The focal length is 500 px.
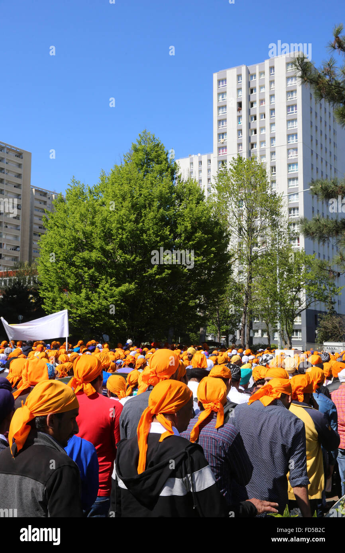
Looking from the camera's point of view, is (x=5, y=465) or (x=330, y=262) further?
(x=330, y=262)

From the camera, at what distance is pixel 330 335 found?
4688 centimetres

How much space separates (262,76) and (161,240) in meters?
57.3

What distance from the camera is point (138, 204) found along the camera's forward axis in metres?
28.5

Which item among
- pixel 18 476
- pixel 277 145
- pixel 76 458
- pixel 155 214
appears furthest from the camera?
pixel 277 145

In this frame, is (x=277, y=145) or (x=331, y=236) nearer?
(x=331, y=236)

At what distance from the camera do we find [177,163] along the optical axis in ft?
112

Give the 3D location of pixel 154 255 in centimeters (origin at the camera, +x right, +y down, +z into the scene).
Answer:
(-103, -119, 2816)

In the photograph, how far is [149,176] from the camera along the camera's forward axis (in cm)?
3058

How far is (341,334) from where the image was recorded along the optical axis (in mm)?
36875

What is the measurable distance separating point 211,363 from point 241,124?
7181cm

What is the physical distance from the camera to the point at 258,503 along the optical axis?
10.8 ft

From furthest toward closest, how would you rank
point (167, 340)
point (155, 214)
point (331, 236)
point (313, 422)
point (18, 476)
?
point (167, 340) > point (155, 214) > point (331, 236) > point (313, 422) > point (18, 476)

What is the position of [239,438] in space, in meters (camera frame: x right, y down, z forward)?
(0.45, 1.08, 3.29)

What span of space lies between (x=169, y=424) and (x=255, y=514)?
3.57ft

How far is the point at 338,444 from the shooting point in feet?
14.9

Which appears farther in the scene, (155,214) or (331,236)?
(155,214)

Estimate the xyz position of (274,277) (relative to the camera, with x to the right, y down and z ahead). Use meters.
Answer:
(7.68, 0.05, 37.47)

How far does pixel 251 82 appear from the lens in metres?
76.6

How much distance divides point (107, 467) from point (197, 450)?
1814 millimetres

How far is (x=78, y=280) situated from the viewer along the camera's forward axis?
1143 inches

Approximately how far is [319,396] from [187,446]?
150 inches

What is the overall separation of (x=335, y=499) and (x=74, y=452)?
15.7 ft
